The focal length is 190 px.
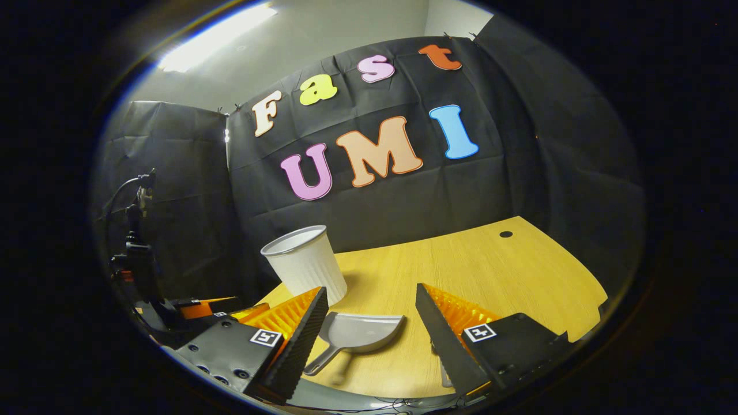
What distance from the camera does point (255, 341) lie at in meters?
0.06

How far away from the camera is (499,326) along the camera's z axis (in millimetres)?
59

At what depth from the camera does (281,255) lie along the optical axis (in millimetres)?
341

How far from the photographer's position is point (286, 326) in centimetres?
8.0

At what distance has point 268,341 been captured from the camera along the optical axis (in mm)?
57

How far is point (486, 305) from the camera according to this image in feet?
0.86

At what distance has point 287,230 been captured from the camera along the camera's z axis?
2.805 ft

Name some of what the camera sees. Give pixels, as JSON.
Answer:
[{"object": "dustpan", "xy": [362, 332]}, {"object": "white ribbed garbage bin", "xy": [305, 263]}, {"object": "desktop", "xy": [490, 271]}]
